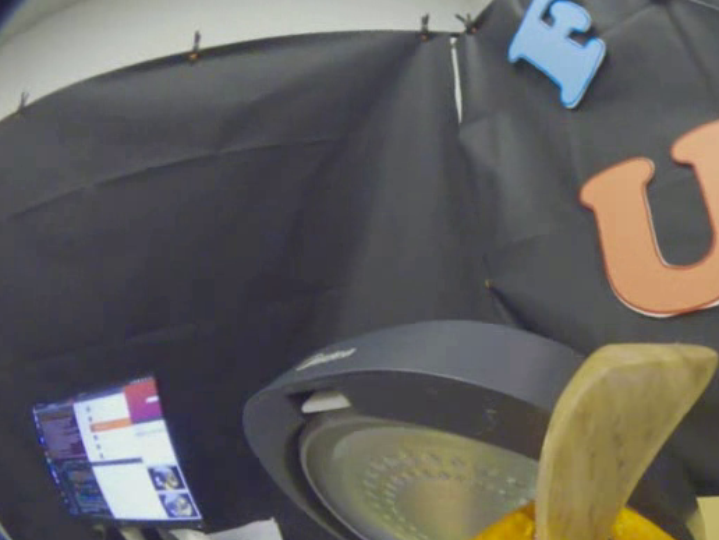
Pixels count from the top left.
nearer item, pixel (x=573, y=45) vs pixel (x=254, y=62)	Pixel (x=573, y=45)
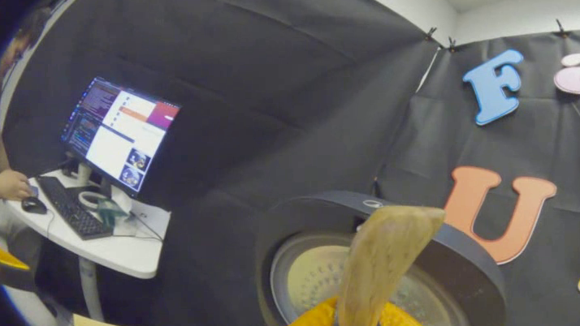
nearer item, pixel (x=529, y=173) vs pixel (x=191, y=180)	Pixel (x=529, y=173)
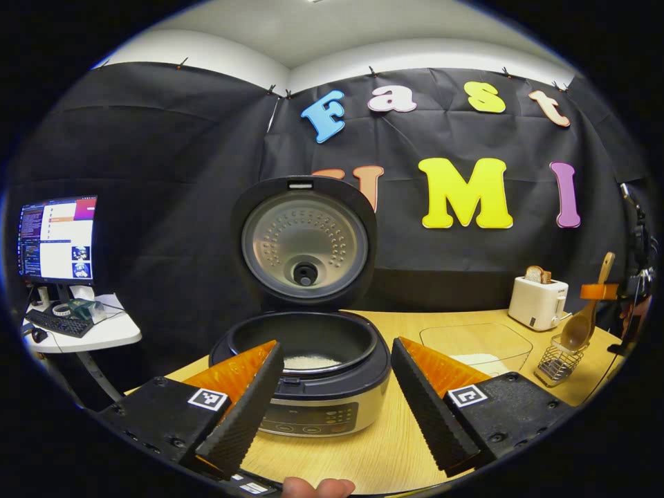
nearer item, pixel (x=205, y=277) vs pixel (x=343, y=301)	Pixel (x=343, y=301)
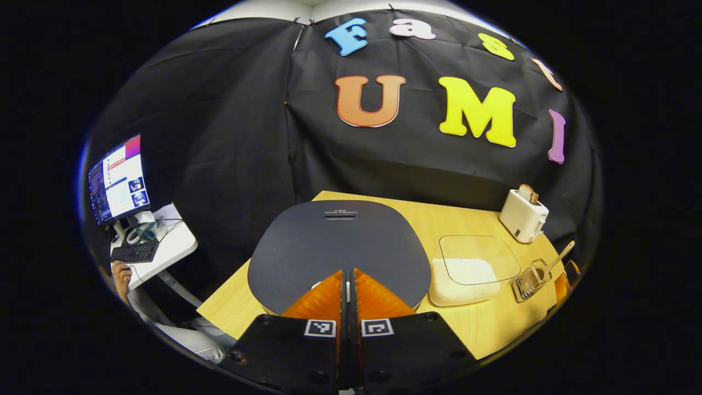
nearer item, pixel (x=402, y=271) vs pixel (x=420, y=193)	Pixel (x=402, y=271)
